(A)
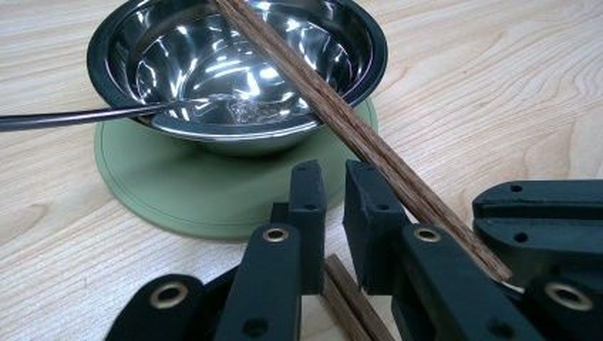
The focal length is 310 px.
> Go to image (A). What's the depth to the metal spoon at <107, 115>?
About 3.8 inches.
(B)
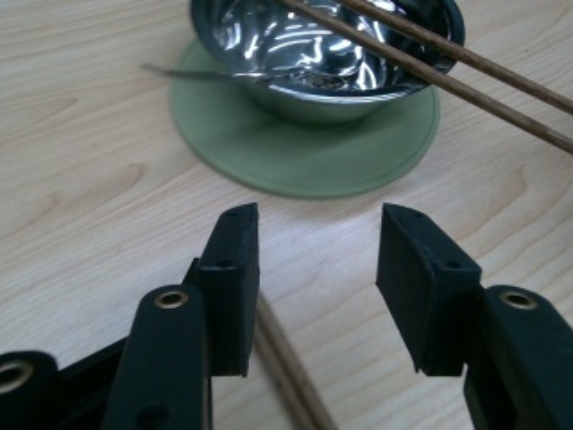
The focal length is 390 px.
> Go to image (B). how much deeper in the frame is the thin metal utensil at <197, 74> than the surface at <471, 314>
6.0 inches behind.
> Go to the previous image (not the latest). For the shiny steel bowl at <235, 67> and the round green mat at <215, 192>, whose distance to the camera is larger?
The shiny steel bowl is the farther one.
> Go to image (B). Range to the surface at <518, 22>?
Estimated at 11.5 inches.
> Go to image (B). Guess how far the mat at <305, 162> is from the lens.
It's 8.0 inches away.
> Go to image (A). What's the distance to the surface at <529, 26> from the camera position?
About 10.8 inches.
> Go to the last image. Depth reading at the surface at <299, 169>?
I'd say 7.9 inches.
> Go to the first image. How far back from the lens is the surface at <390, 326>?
Depth: 4.8 inches.
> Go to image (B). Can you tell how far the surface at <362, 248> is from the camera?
Roughly 7.3 inches from the viewpoint.
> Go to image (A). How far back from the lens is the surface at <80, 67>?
Roughly 8.2 inches from the viewpoint.
